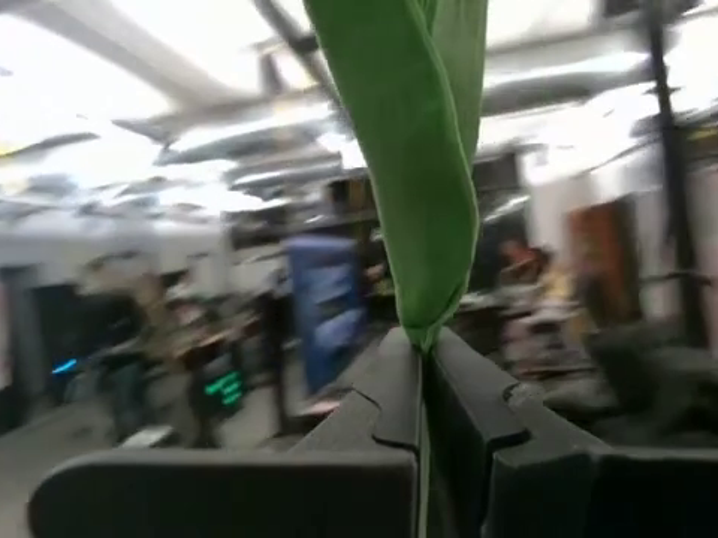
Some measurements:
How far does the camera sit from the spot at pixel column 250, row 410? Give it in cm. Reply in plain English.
In camera coordinates, the spot at pixel column 250, row 410 has a depth of 474.5 cm.
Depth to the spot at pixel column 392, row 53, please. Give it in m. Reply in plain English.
The estimated depth of the spot at pixel column 392, row 53 from the camera is 0.083 m.
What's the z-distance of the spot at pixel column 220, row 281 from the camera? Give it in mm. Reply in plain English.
Seen from the camera, the spot at pixel column 220, row 281 lies at a depth of 5395 mm.
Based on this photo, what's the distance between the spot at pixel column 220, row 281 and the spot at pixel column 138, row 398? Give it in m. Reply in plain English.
A straight line from the spot at pixel column 220, row 281 to the spot at pixel column 138, row 398 would be 1.504 m long.
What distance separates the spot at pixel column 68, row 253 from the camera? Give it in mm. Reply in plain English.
Relative to the camera, the spot at pixel column 68, row 253 sits at a depth of 5287 mm.
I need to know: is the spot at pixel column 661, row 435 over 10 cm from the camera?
Yes.
